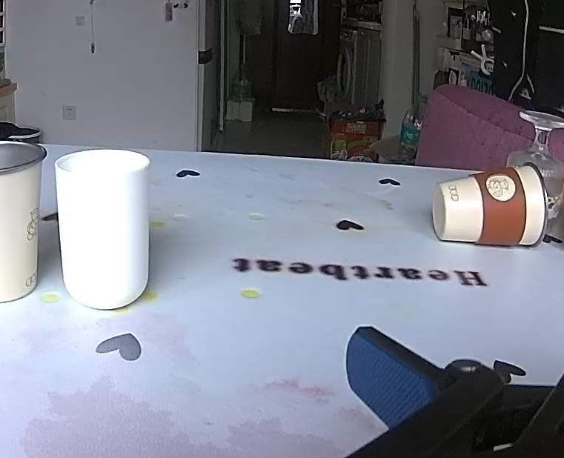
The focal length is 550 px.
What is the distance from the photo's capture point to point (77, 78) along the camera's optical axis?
9.061 feet

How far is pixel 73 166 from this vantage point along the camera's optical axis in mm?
351

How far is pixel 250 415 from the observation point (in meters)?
0.281

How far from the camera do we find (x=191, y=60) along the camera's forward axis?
2.758 m

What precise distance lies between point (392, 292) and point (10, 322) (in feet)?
0.912

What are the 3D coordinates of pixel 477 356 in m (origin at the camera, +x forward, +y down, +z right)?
(0.347, 0.083, 0.133)

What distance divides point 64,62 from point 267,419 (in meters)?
2.875

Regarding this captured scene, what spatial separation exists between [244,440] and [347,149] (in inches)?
110.45

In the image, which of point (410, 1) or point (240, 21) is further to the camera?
point (240, 21)

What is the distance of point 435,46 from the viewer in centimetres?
252.9

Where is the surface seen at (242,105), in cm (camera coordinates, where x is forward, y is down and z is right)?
(424.9, -95.8, -29.3)

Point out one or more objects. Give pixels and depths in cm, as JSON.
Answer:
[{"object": "brown sleeve", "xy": [492, 206], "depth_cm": 48.2}, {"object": "white cup", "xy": [103, 226], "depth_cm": 33.0}]

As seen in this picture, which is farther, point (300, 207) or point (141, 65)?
point (141, 65)

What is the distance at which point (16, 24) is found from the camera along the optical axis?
8.582ft

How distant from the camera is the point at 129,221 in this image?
0.338 m

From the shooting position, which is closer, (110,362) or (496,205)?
(110,362)

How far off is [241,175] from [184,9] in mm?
2296

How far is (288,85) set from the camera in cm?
454.1
